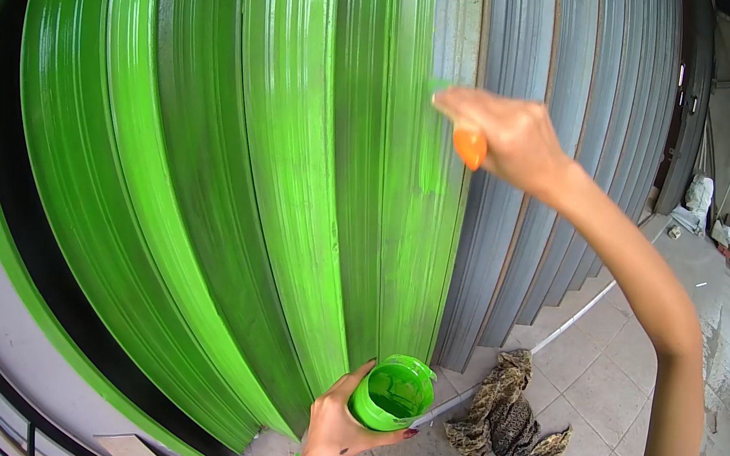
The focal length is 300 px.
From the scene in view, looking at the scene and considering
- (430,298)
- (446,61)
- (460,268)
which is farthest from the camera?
(460,268)

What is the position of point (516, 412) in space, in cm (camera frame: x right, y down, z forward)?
(37.0, 47.2, 56.9)

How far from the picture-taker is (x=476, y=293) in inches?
22.67

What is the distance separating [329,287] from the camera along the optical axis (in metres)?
0.364

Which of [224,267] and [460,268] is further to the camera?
[460,268]

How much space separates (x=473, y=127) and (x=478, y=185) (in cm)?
29.2

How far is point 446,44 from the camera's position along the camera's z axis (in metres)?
0.281

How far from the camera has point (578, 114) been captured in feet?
1.383

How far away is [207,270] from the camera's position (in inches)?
11.19

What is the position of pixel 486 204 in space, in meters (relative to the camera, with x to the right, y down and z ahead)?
(0.208, -0.042, 0.479)

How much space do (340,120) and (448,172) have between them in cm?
16.7

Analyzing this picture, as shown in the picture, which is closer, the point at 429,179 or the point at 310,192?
the point at 310,192

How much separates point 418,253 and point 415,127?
0.612ft

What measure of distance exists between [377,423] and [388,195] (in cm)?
28.3

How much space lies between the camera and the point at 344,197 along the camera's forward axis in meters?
0.315

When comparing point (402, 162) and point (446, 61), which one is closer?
point (446, 61)

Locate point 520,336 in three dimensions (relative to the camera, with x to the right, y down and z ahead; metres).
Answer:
(0.515, 0.368, 0.850)

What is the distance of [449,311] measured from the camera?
636 millimetres

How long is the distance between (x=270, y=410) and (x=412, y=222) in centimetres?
42.9

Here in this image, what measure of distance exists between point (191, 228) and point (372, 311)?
0.326 metres

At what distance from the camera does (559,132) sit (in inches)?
17.88

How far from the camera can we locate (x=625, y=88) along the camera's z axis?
483 millimetres

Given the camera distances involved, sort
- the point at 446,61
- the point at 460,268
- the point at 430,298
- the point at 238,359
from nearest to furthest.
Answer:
the point at 446,61, the point at 238,359, the point at 430,298, the point at 460,268
